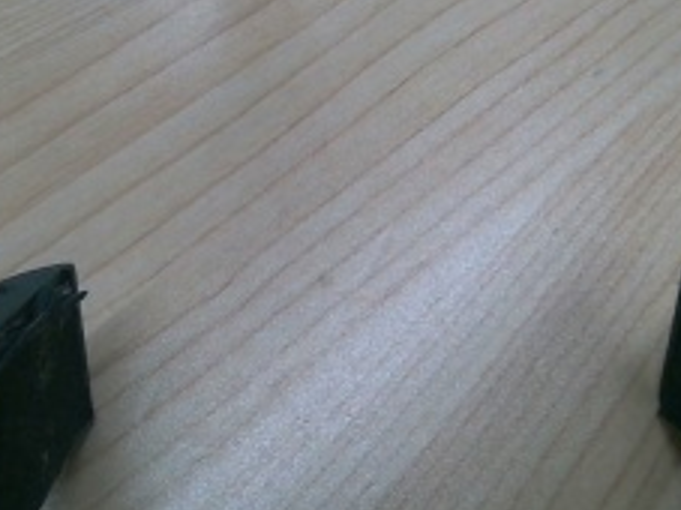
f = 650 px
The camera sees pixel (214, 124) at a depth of 12 cm.
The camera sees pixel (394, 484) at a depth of 9 cm.
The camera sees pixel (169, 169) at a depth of 12 cm.
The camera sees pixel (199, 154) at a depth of 12 cm.
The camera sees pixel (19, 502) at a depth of 7 cm.
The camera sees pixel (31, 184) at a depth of 11 cm.
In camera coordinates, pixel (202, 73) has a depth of 13 cm.
